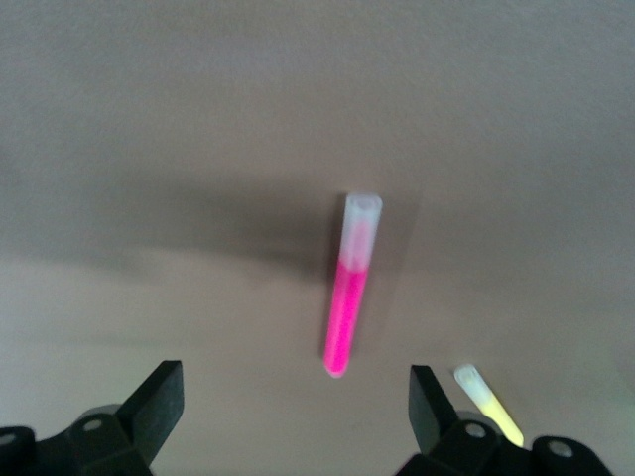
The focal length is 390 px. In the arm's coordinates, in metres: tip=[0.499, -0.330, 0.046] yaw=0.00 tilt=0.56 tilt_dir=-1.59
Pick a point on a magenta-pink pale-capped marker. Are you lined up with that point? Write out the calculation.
Magenta-pink pale-capped marker: pixel (348, 297)
Where the gripper would land: (302, 291)
Gap right in the image ≈ 0.025 m
Gap up in the image ≈ 0.004 m
Image right, in the arm's axes = (cos(yaw), sin(yaw)) = (cos(0.00), sin(0.00)) = (1.000, 0.000)
Image up, in the arm's axes = (-sin(yaw), cos(yaw)) = (0.000, 1.000)
Move = gap right × image right + gap up × image up = 0.025 × (1.000, 0.000) + 0.004 × (0.000, 1.000) = (0.025, 0.004) m
Target = tip + move = (0.499, -0.330) + (0.025, 0.004) = (0.524, -0.326) m
Distance to move = √(0.025² + 0.004²) = 0.025 m
Lined up (within 0.02 m)? 0.025 ≥ 0.02, so no
